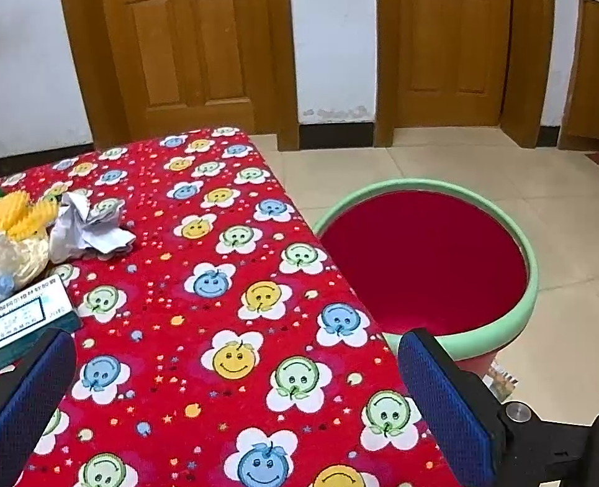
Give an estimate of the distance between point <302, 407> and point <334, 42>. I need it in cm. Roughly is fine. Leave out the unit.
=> 154
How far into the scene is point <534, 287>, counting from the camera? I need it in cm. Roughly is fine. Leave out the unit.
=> 29
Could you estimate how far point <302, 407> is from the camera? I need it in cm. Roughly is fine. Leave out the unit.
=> 20
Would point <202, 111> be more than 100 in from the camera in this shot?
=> no
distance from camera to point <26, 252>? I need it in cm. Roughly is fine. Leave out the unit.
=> 26
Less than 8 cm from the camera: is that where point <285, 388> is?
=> no
